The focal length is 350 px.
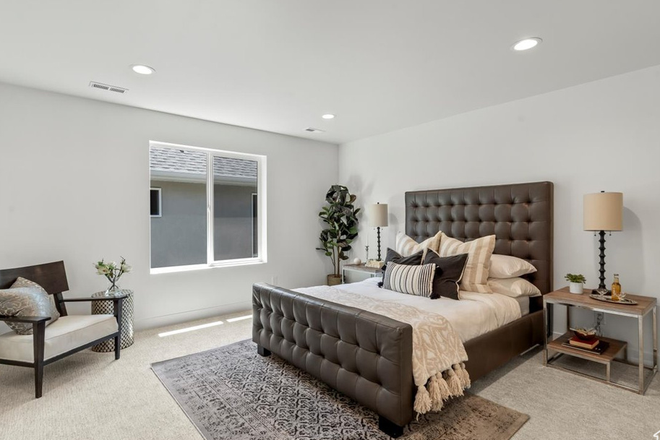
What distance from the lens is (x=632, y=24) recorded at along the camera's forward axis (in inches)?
90.8

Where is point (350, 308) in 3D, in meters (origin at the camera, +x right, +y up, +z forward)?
(0.14, -0.61, 2.46)

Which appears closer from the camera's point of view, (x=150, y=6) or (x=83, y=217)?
(x=150, y=6)

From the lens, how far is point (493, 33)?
7.76ft

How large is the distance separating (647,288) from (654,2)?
7.32ft

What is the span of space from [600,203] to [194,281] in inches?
167

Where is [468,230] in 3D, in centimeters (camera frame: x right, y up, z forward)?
(156, -12, 403)

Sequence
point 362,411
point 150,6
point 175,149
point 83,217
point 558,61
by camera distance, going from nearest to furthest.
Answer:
point 150,6 < point 362,411 < point 558,61 < point 83,217 < point 175,149

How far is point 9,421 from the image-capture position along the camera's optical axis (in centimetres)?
217

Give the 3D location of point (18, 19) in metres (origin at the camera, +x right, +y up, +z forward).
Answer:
(-1.94, 1.25, 2.06)

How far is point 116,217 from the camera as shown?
3740 millimetres

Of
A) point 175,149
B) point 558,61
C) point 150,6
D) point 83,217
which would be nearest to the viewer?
point 150,6

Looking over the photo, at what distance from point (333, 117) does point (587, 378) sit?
11.5ft

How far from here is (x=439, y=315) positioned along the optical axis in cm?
253

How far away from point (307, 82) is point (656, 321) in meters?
3.54

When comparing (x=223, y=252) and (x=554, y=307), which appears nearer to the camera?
(x=554, y=307)

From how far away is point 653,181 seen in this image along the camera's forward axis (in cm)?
301

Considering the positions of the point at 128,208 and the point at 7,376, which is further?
the point at 128,208

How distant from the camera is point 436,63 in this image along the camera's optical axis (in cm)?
282

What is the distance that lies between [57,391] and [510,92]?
184 inches

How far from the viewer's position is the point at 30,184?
323 centimetres

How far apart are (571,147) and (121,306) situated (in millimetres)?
4550

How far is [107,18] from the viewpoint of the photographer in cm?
207
